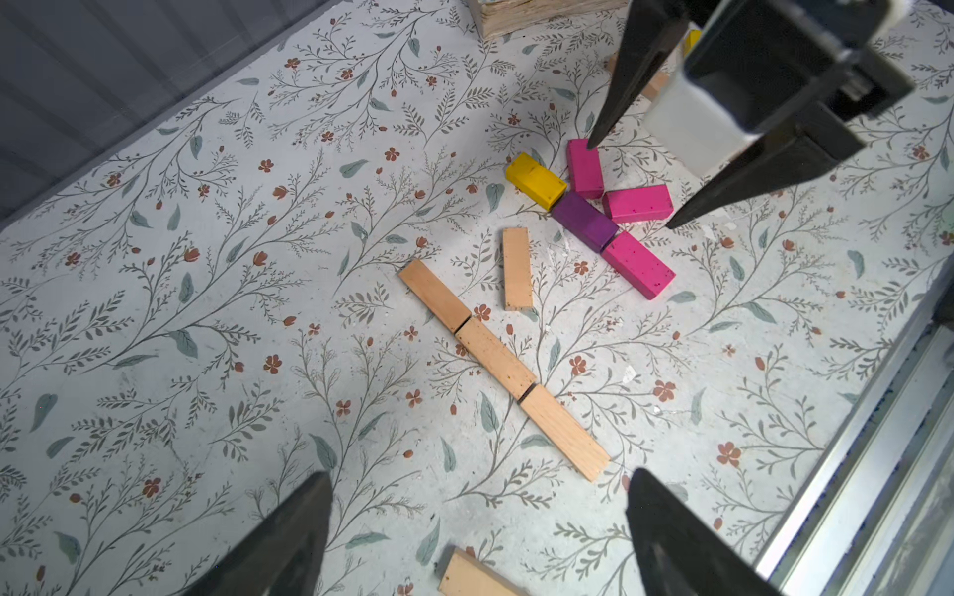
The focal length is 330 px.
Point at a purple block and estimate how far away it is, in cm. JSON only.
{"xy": [581, 218], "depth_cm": 32.1}
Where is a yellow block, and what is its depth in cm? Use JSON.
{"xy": [528, 175], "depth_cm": 33.9}
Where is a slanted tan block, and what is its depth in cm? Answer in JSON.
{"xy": [518, 286], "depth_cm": 30.3}
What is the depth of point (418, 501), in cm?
26.6
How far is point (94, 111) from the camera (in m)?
0.386
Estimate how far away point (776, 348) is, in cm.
29.0
